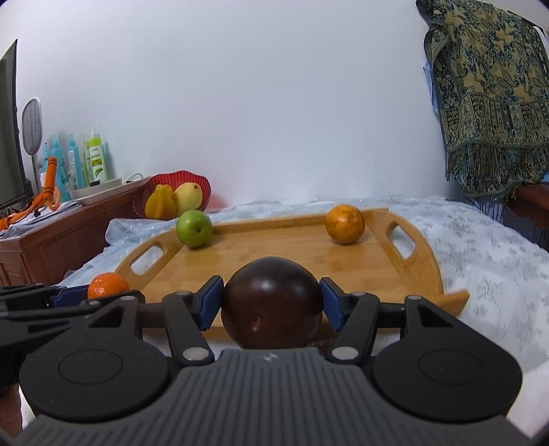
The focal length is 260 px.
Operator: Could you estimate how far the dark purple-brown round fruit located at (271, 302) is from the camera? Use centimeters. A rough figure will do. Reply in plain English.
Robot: The dark purple-brown round fruit located at (271, 302) is at a depth of 11 cm.
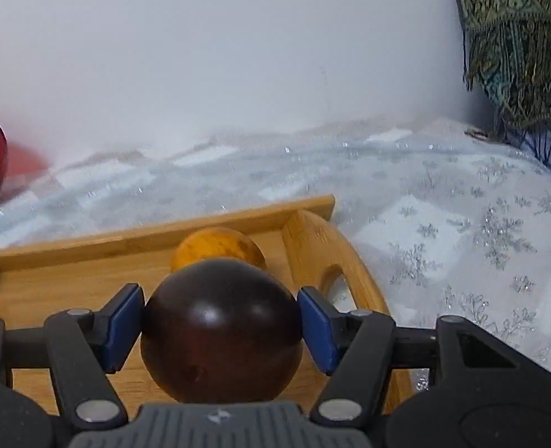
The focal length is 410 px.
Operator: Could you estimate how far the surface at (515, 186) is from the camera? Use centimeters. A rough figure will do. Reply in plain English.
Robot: The surface at (515, 186) is at a depth of 35 cm.
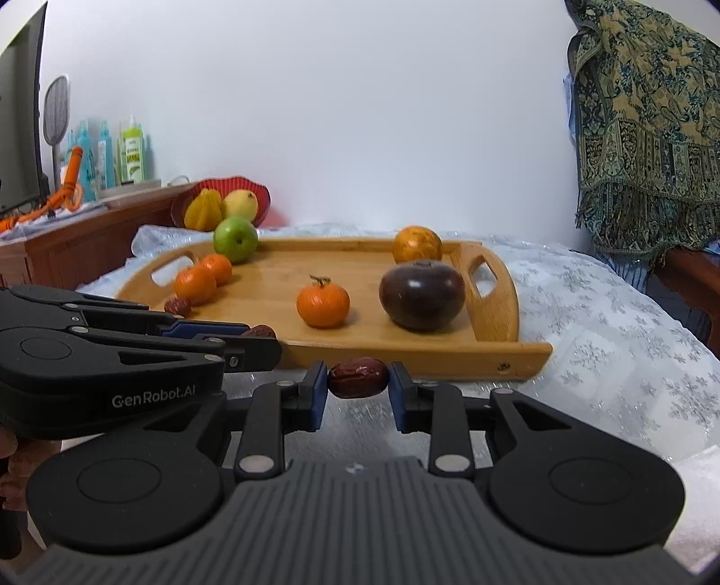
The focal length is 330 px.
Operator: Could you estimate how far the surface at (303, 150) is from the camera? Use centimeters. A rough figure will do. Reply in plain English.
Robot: The surface at (303, 150) is at a depth of 73 cm.
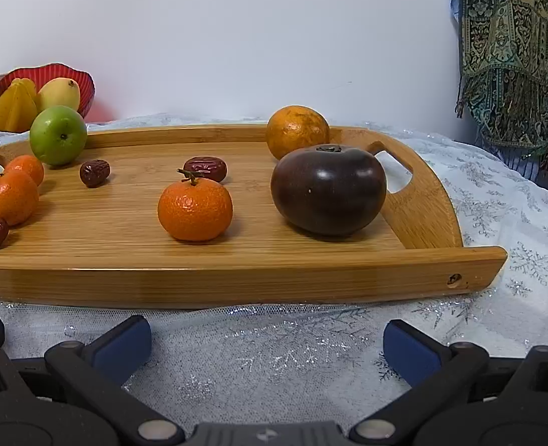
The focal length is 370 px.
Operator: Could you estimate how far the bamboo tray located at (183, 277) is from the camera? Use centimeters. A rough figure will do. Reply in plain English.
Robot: The bamboo tray located at (183, 277) is at a depth of 15 cm.
